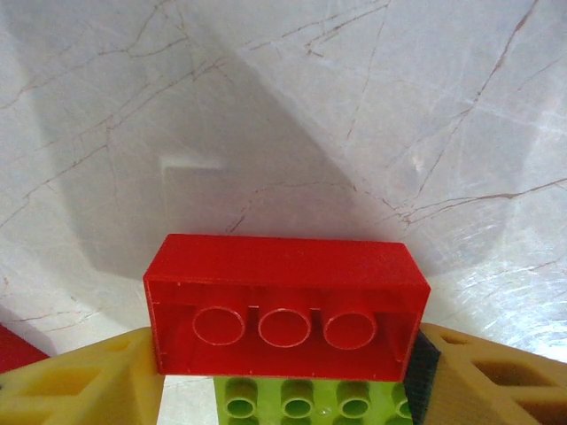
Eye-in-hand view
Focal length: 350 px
Does the red lego located at 243,305 measure more than 0.7 inches in width?

yep

To head to the red lego located at 243,305, should the lime-green brick located at 246,400 move down or up in the image?

up

